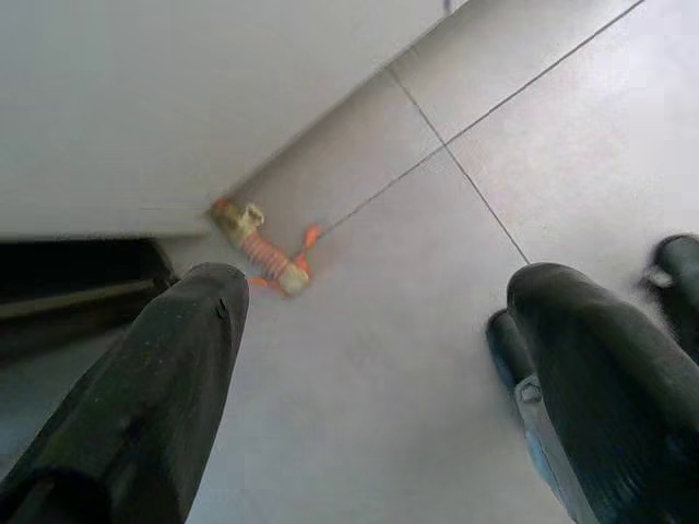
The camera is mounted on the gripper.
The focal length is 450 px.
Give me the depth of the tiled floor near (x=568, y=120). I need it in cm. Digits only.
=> 59.5
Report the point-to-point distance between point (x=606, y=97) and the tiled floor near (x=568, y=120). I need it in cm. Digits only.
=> 5.3
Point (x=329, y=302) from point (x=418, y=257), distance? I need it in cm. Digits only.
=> 15.4
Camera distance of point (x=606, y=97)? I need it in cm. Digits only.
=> 58.1
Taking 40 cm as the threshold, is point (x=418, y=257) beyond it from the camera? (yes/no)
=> Yes.
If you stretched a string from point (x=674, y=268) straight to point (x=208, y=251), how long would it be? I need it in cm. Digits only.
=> 67.0
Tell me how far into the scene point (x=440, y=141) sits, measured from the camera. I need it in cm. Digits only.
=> 63.8
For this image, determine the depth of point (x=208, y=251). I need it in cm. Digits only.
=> 73.1
